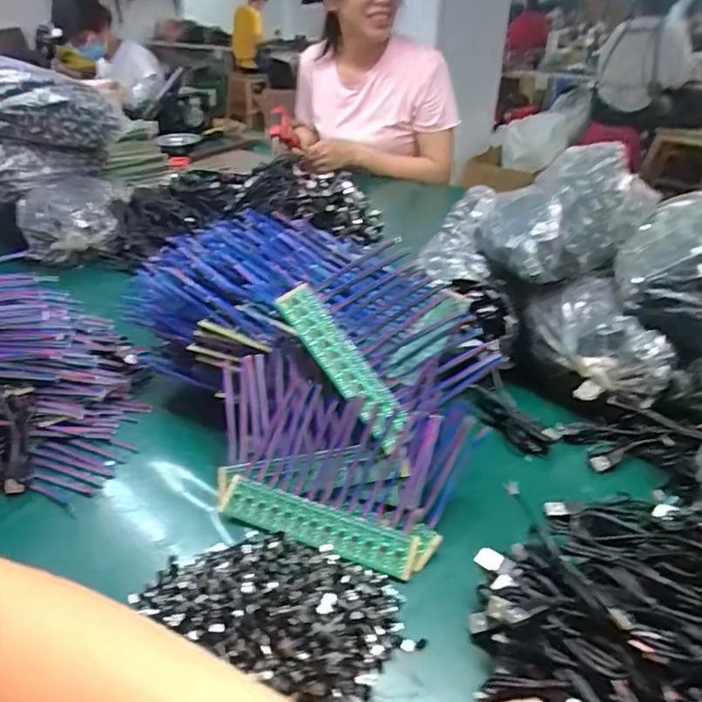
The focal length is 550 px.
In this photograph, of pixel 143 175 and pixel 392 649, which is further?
pixel 143 175

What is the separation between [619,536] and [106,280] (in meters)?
0.794

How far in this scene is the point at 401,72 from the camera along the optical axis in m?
1.174

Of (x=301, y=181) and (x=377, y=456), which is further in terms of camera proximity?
(x=301, y=181)

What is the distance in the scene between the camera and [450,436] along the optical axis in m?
0.459

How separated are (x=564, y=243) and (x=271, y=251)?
0.310 metres

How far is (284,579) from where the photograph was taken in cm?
39.6

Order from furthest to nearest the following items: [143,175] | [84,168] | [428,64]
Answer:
[143,175], [428,64], [84,168]

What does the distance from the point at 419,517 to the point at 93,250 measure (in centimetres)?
70.9

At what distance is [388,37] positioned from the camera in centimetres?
113.7

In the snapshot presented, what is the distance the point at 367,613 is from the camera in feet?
1.258

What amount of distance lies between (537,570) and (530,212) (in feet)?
1.145

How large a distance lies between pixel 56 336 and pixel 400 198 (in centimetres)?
90.1

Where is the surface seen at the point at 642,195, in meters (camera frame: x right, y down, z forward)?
(0.363, -0.194, 0.690)

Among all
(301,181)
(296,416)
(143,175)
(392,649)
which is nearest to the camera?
(392,649)

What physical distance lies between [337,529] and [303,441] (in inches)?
3.10

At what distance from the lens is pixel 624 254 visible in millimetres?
580

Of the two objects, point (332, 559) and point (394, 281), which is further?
point (394, 281)

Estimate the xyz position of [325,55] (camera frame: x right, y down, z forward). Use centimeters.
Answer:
(-5.8, -66.8, 125.0)

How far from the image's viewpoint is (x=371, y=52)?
1215 millimetres

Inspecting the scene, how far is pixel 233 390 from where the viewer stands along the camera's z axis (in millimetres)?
548

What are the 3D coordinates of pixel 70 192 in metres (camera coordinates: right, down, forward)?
(-0.462, -0.262, 0.913)

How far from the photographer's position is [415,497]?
0.446 meters
